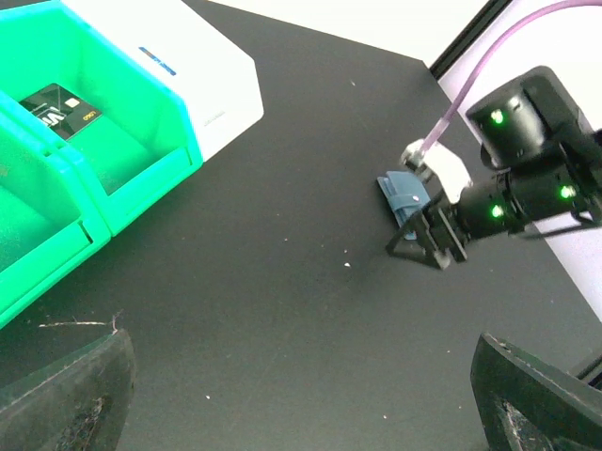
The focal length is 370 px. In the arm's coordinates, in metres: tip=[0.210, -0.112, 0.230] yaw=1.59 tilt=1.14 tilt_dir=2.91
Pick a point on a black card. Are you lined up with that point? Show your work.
Black card: at (57, 107)
Spot straight below the gripper: (155, 442)
Offset right in the image ≈ -0.156 m
Offset up in the image ≈ 0.267 m
Image right, in the arm's axes = (cos(yaw), sin(yaw)) = (cos(1.59), sin(1.59)) = (-0.019, 1.000)
Image up, in the arm's axes = (-sin(yaw), cos(yaw)) = (-1.000, -0.019)
Move = offset right × image right + offset up × image up = -0.156 × (-0.019, 1.000) + 0.267 × (-1.000, -0.019) = (-0.264, -0.161) m
Target = tip + move = (0.210, -0.112) + (-0.264, -0.161) = (-0.054, -0.273) m
Distance to move = √((-0.264)² + (-0.161)²) = 0.309 m
Lined up (within 0.02 m)? 0.309 ≥ 0.02, so no
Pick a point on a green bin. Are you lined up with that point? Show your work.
Green bin: at (133, 154)
Spot straight below the gripper: (155, 442)
Offset right in the image ≈ -0.080 m
Offset up in the image ≈ 0.244 m
Image right, in the arm's axes = (cos(yaw), sin(yaw)) = (cos(1.59), sin(1.59)) = (-0.019, 1.000)
Image up, in the arm's axes = (-sin(yaw), cos(yaw)) = (-1.000, -0.019)
Move = offset right × image right + offset up × image up = -0.080 × (-0.019, 1.000) + 0.244 × (-1.000, -0.019) = (-0.242, -0.085) m
Target = tip + move = (0.210, -0.112) + (-0.242, -0.085) = (-0.032, -0.197) m
Distance to move = √((-0.242)² + (-0.085)²) = 0.256 m
Lined up (within 0.02 m)? 0.256 ≥ 0.02, so no
